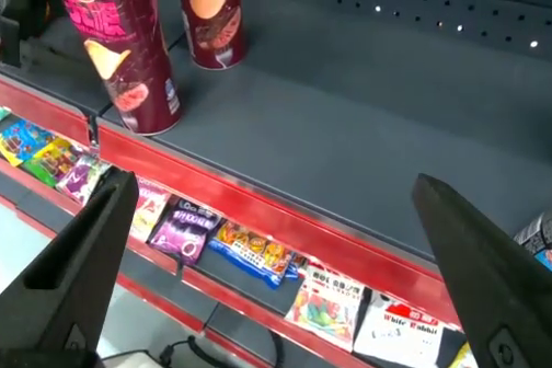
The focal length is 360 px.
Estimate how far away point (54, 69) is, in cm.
44.7
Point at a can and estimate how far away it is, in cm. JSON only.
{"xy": [117, 23], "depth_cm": 26.1}
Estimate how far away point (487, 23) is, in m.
0.398
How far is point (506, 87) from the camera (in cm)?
37.5
